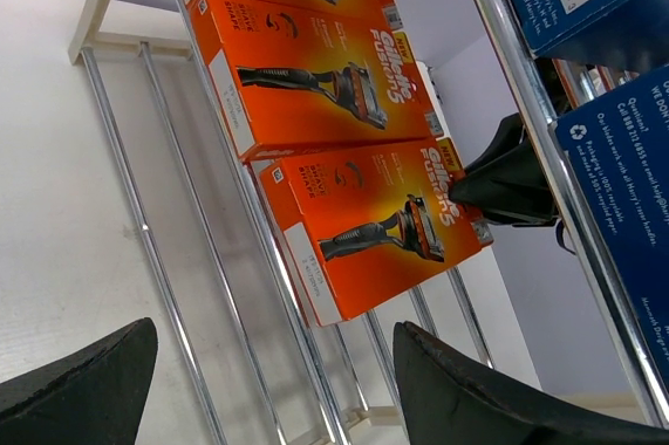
Sorting the image centre and the shelf bar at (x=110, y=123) by x descending, which comes first, the object or the centre?
Answer:
The centre.
Does dragging the shelf bar rightward take it away from the middle of the image?
Answer:
No.
